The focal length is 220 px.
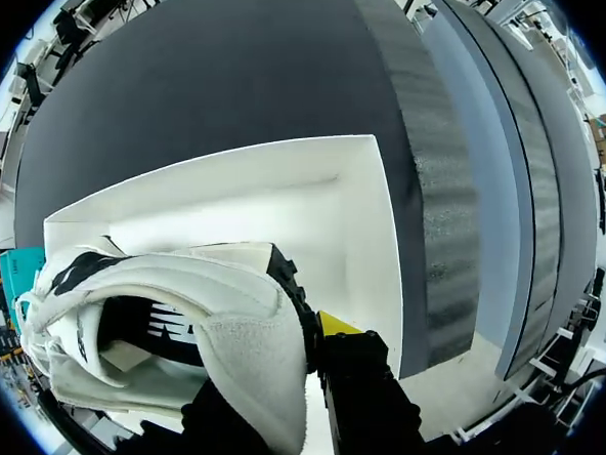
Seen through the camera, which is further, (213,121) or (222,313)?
(213,121)

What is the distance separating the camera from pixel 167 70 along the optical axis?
10.00 inches

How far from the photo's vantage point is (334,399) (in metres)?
0.05

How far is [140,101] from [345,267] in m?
0.44

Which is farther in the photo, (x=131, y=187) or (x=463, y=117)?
(x=463, y=117)

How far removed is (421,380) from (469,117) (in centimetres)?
47.8

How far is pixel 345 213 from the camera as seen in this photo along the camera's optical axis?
9.31 inches

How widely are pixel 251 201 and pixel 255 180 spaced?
0.165 ft

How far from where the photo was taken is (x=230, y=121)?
0.26 metres

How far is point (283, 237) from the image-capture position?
10.16 inches

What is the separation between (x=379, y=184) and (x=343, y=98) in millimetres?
205

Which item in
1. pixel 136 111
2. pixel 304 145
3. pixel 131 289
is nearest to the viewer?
pixel 131 289

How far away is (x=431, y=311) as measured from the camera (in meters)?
0.27

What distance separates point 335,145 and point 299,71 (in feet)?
0.73

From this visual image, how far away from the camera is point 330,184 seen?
25.8 cm

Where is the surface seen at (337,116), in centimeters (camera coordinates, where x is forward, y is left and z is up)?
(25.9, -4.6, 14.8)

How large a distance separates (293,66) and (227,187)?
21.4 centimetres

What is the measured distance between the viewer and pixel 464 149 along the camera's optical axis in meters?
0.27

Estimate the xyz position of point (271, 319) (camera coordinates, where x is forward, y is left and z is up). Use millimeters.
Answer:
(70, 11, -32)

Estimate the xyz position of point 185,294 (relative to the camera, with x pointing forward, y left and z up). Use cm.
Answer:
(6.4, 4.0, -2.3)

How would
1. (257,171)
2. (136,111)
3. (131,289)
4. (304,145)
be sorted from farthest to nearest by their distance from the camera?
1. (136,111)
2. (257,171)
3. (304,145)
4. (131,289)

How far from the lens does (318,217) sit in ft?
0.85
